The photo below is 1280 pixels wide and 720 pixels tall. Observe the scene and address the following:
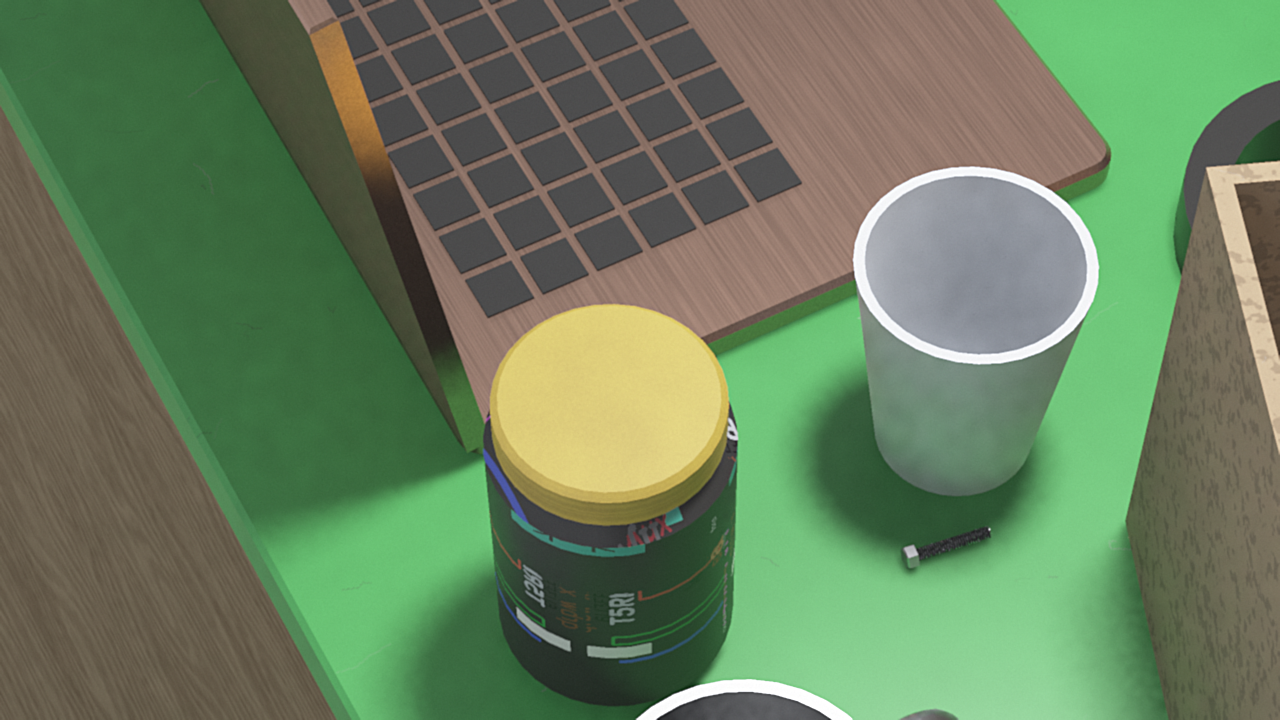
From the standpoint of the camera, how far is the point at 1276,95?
3.183 feet

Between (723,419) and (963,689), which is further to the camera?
(963,689)

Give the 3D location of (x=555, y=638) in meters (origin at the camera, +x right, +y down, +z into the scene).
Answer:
(-0.023, 0.077, 0.844)

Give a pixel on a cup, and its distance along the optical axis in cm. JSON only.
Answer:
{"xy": [968, 297], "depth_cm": 91.4}

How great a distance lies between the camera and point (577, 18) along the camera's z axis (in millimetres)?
1007

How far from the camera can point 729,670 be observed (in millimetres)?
882

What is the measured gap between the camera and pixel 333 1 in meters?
1.01

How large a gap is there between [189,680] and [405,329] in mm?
1072

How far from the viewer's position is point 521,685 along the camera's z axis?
880 millimetres

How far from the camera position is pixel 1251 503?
752mm

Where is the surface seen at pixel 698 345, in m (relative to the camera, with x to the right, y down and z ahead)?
(0.016, -0.004, 0.809)

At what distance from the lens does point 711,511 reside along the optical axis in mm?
807

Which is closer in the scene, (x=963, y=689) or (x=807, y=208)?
(x=963, y=689)

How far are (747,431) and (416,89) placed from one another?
164 mm

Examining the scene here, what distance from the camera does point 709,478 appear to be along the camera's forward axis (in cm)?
80.0

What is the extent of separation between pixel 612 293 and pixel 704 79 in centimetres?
9.0

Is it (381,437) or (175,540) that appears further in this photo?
(175,540)

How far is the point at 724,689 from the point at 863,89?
29.4 cm
